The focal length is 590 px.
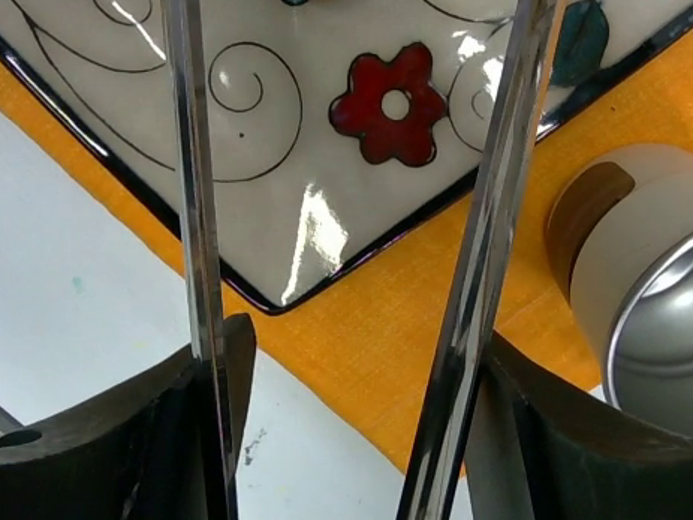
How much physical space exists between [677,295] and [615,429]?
0.482 ft

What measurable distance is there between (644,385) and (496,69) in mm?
109

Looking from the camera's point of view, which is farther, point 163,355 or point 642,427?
point 163,355

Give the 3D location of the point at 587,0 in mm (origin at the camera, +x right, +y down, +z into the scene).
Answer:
(71, -77, 169)

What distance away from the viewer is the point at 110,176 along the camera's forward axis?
0.21 m

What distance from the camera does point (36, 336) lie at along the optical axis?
0.25 metres

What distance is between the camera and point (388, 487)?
0.912 feet

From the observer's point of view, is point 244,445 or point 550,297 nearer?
point 550,297

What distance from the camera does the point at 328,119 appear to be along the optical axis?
19.1 cm

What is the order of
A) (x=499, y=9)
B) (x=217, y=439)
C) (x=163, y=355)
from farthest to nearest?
(x=163, y=355) > (x=499, y=9) > (x=217, y=439)

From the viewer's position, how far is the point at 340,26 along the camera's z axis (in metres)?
0.18

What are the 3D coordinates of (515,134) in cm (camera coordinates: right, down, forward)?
(3.1, -2.3, 10.6)

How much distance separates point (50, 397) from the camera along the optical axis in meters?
0.26

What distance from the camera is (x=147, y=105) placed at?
19.0 cm

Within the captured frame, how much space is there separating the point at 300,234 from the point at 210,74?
0.06 meters

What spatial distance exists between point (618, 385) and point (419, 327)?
7.8cm

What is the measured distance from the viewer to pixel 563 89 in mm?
177

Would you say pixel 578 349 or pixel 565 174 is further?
pixel 578 349

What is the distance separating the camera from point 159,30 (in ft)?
0.59

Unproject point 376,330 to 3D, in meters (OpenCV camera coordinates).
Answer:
(0.012, 0.027, 0.232)

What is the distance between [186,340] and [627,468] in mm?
222

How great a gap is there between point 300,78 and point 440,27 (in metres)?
0.05

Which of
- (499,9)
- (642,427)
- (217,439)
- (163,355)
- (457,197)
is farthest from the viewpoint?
(163,355)
